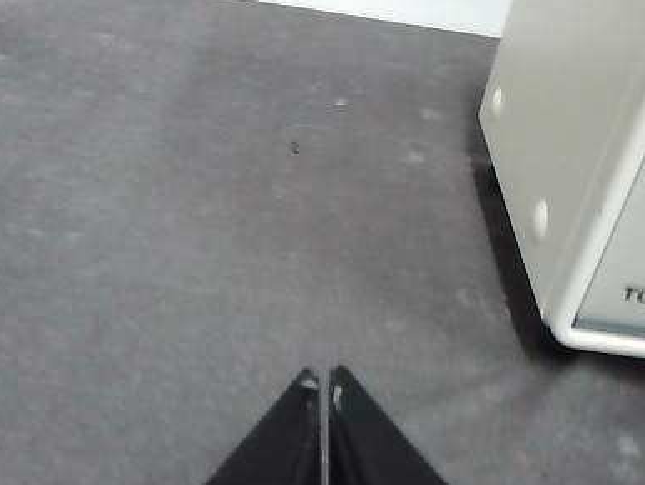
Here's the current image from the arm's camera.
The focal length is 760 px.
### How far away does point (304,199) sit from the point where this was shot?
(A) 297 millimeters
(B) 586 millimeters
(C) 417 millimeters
C

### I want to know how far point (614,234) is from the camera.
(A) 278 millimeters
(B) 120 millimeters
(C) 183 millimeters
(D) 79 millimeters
A

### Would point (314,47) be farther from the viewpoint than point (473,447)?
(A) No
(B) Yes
B

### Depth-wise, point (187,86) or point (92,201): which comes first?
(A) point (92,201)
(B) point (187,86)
A

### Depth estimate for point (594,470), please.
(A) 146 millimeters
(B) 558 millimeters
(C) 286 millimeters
C

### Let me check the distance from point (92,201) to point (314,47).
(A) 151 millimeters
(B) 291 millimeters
B

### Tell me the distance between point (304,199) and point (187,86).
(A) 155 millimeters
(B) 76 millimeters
A

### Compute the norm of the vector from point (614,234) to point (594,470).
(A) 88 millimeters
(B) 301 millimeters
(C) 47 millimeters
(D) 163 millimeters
A

